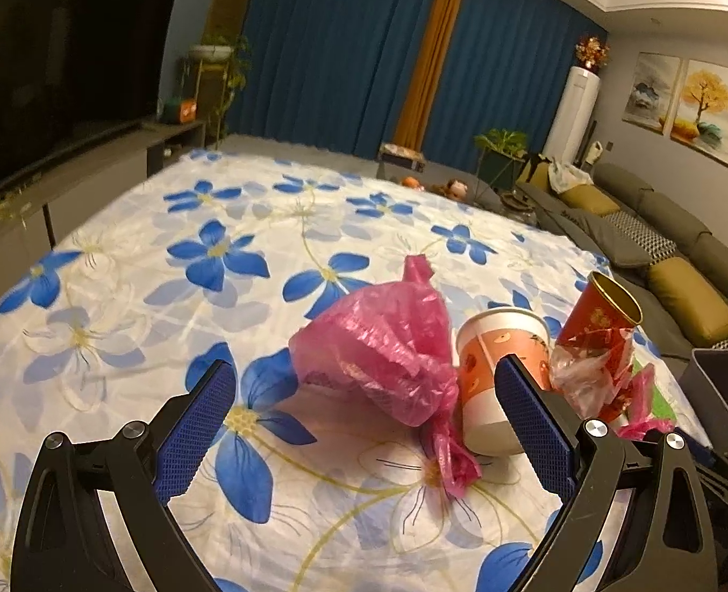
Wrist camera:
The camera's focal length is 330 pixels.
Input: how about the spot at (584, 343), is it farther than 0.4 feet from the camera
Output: Yes
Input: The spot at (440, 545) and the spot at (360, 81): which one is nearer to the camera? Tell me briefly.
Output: The spot at (440, 545) is nearer the lens.
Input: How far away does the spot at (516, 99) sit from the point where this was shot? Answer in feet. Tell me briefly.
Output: It's 8.5 feet away.
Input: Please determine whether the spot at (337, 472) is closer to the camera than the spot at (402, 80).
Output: Yes
